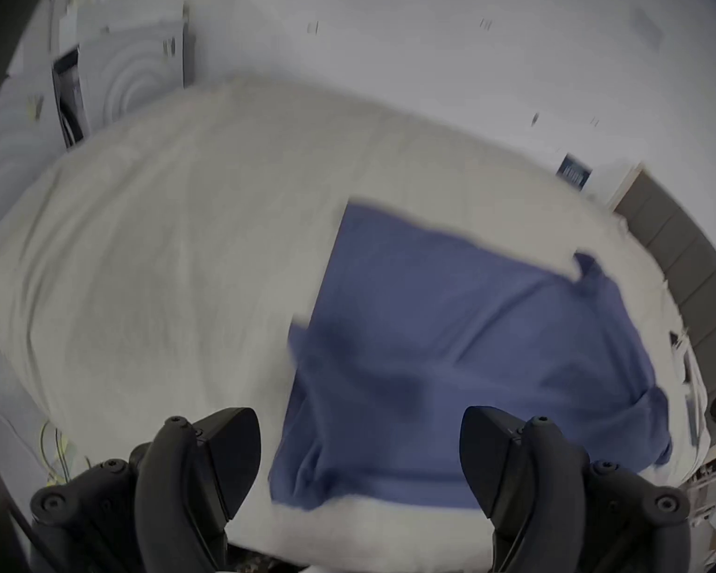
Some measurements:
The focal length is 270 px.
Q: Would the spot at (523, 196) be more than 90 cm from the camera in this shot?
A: no
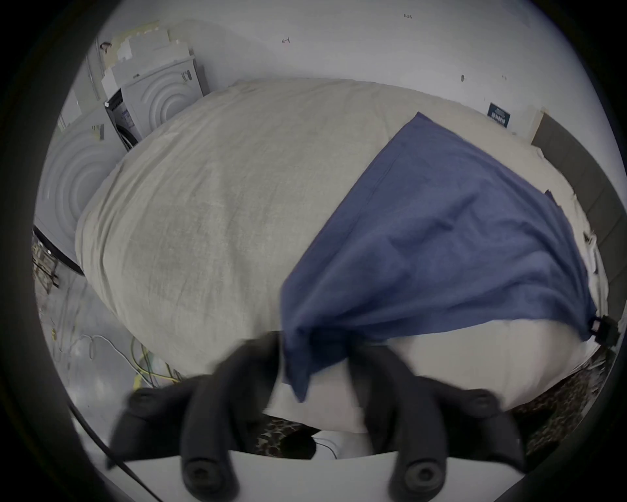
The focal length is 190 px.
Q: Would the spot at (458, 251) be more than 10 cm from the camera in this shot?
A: yes
